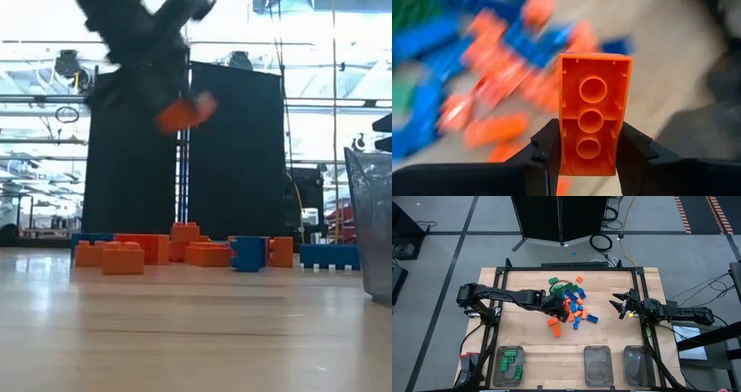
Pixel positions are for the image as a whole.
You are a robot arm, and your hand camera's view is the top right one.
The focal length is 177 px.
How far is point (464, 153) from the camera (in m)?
0.212
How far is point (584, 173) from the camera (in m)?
0.099
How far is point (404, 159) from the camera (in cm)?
17.1
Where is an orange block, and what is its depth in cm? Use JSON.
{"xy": [594, 113], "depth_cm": 9.3}
